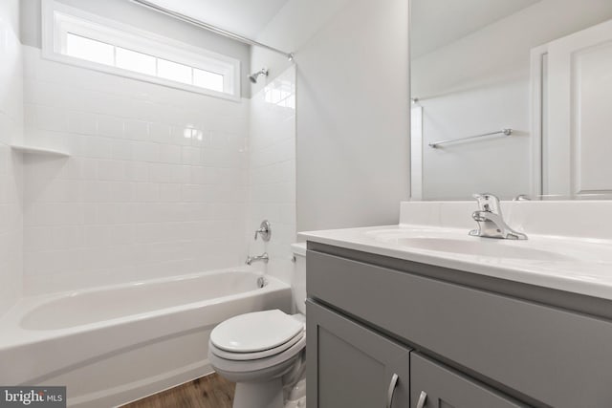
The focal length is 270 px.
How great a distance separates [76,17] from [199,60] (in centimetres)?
82

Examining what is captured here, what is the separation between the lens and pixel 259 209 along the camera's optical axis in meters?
2.44

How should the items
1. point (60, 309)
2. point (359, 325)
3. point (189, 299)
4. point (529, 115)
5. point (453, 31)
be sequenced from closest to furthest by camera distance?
point (359, 325) < point (529, 115) < point (453, 31) < point (60, 309) < point (189, 299)

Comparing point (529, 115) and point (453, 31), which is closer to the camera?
point (529, 115)

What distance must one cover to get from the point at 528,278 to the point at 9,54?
2460 mm

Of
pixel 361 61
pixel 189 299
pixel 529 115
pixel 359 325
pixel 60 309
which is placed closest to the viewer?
pixel 359 325

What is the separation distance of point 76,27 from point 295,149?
5.71 feet

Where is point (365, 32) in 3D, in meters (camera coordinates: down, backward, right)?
(-0.90, -1.44, 0.32)

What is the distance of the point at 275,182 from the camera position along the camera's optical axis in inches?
86.5

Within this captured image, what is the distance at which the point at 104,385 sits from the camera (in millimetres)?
1389

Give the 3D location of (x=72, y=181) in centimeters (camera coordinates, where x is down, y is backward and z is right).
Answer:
(-16, -187, -160)

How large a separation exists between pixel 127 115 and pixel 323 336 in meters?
2.13

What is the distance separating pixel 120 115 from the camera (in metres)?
2.03

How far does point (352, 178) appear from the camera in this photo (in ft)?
5.02

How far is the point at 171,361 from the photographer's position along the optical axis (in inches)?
61.4

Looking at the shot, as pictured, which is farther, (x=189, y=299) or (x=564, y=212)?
(x=189, y=299)

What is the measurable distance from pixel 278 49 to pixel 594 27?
6.06 ft

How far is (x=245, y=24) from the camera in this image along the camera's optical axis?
2.28 meters

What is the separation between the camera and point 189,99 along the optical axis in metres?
2.30

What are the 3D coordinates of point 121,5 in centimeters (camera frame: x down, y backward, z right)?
(-147, -202, -136)

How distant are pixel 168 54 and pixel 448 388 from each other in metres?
2.72

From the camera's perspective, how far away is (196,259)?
2354 mm

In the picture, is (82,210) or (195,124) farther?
(195,124)
